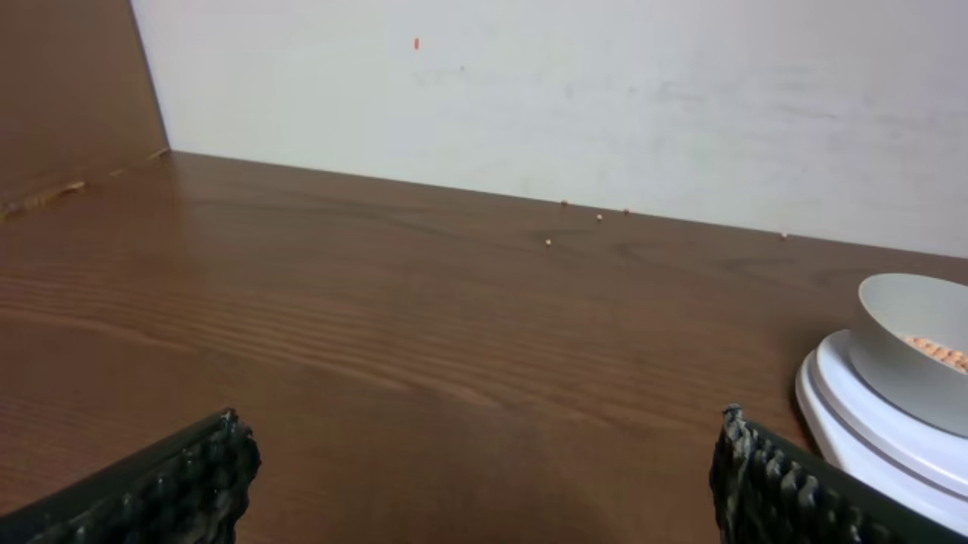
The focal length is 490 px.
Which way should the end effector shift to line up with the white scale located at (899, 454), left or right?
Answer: right
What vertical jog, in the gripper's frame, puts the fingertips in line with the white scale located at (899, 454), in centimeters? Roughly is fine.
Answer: 14 centimeters down
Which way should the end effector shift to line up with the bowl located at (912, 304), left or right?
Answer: right
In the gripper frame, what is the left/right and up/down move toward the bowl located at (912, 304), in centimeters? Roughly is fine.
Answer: 30 centimeters right, 10 centimeters down
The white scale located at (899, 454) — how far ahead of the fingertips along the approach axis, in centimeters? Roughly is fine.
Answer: 13 centimeters
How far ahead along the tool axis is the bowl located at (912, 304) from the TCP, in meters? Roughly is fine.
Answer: 0.22 meters
